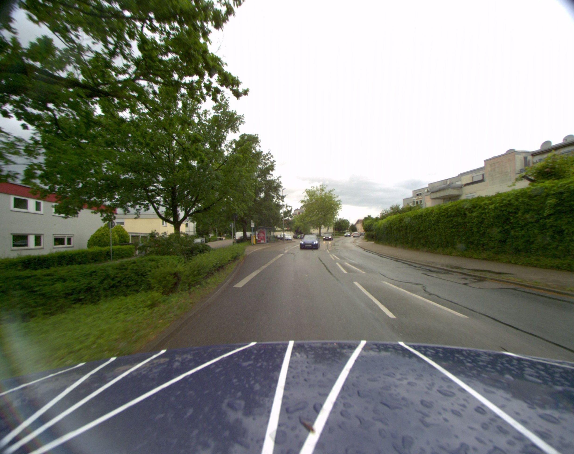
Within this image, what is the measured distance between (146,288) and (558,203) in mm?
12578

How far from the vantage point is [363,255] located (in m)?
15.7

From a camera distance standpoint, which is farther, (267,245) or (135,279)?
(267,245)

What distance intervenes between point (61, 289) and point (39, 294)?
0.91ft

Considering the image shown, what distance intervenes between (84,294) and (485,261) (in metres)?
14.8

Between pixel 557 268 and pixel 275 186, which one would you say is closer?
pixel 557 268

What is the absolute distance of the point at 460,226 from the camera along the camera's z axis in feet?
38.8

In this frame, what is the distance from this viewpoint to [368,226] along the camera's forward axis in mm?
41669

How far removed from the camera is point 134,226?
127 ft

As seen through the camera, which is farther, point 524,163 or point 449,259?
point 524,163

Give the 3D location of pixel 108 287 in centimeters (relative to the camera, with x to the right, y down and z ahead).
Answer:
(-364, 124, 443)

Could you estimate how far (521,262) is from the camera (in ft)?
27.5

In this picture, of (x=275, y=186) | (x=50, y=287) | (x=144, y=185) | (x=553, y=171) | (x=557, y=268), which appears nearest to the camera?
(x=50, y=287)

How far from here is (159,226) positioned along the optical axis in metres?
39.4

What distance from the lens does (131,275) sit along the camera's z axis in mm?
4712

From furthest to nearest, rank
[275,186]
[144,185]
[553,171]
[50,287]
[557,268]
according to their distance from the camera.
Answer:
[275,186] → [553,171] → [144,185] → [557,268] → [50,287]

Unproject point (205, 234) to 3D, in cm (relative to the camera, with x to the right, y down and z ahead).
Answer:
(-2130, 213, 5660)

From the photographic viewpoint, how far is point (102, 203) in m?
13.1

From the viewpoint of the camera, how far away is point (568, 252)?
23.7ft

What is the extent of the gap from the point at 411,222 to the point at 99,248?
27.2 m

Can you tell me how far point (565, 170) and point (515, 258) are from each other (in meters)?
6.28

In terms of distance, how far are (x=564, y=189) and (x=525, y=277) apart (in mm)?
3237

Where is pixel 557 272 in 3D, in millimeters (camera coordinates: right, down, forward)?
(9504, 1605, 7188)
